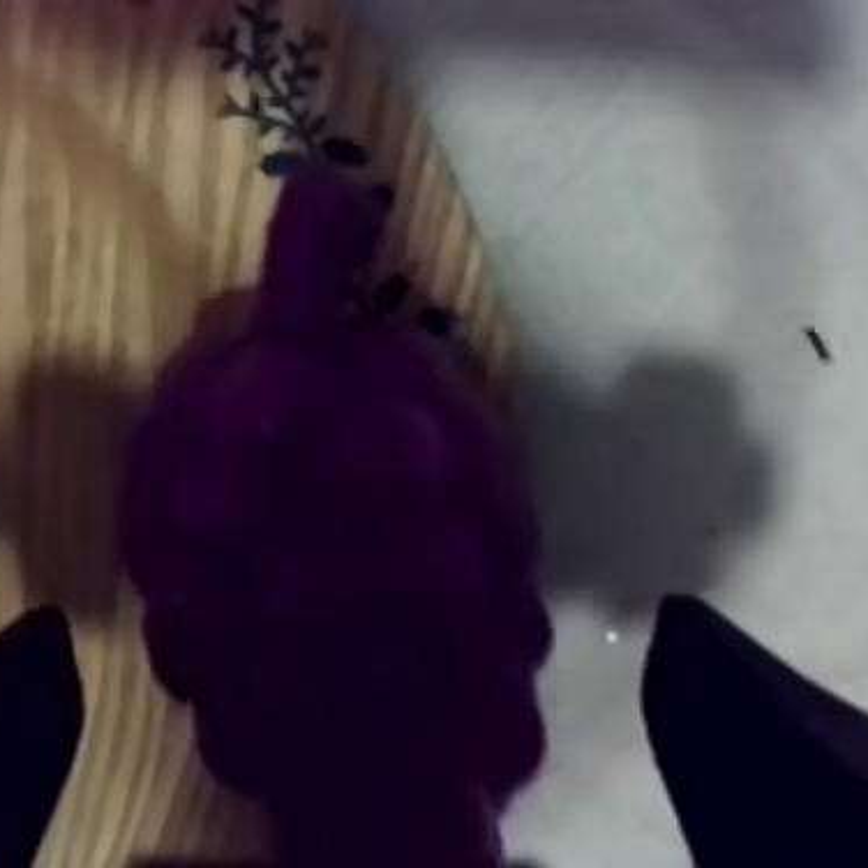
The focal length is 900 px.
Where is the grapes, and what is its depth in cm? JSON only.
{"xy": [335, 555], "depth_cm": 11.0}
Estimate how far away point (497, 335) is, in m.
0.15
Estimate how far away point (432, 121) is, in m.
0.15
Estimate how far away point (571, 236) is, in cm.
15.8
